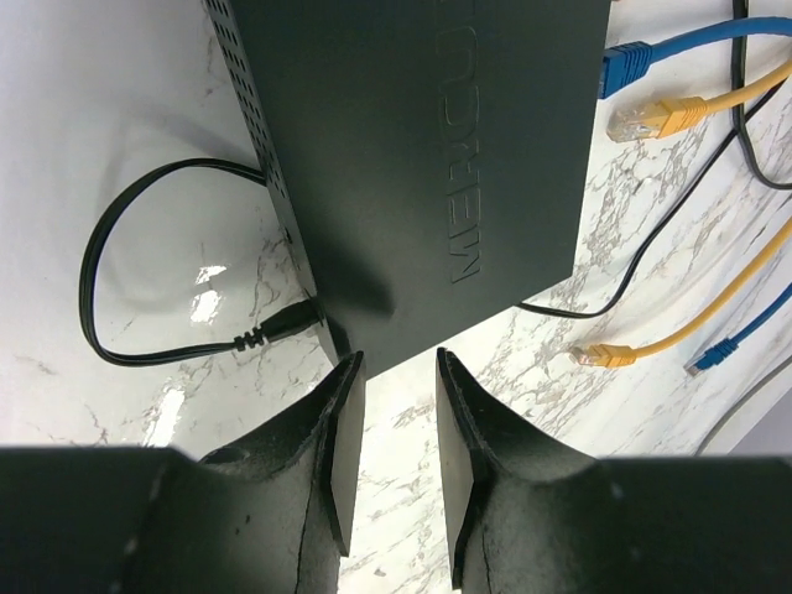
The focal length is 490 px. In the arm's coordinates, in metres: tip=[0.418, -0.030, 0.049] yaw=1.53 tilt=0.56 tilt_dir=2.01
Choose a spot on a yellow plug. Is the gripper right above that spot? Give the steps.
Yellow plug: pixel (663, 118)
Where the gripper would land: (380, 338)
Error right in the image ≈ 0.133 m
Error up in the image ≈ 0.047 m
Image right, in the arm's axes = (cos(yaw), sin(yaw)) = (cos(1.53), sin(1.53)) = (0.041, 0.999)
Image up, in the arm's axes = (-sin(yaw), cos(yaw)) = (-0.999, 0.041)
Move = error right × image right + error up × image up = 0.133 × (0.041, 0.999) + 0.047 × (-0.999, 0.041) = (-0.042, 0.135) m
New position = tip + move = (0.418, -0.030) + (-0.042, 0.135) = (0.376, 0.105) m
Distance to move = √((-0.042)² + 0.135²) = 0.141 m
Lined up (within 0.02 m)? 0.141 ≥ 0.02, so no
